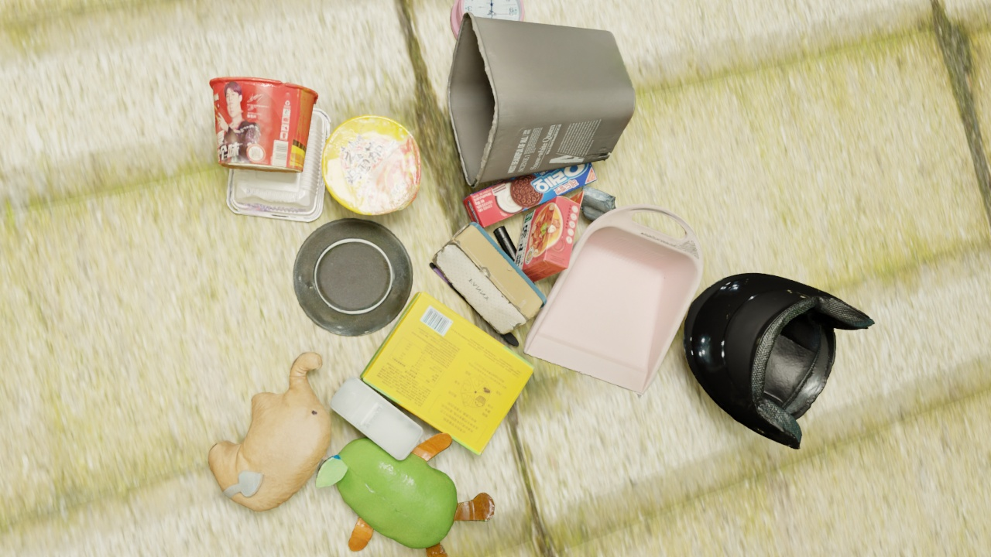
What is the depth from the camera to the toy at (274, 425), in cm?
99.4
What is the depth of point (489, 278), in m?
1.036
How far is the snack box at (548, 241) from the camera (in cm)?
107.1
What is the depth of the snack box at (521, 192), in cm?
111.2
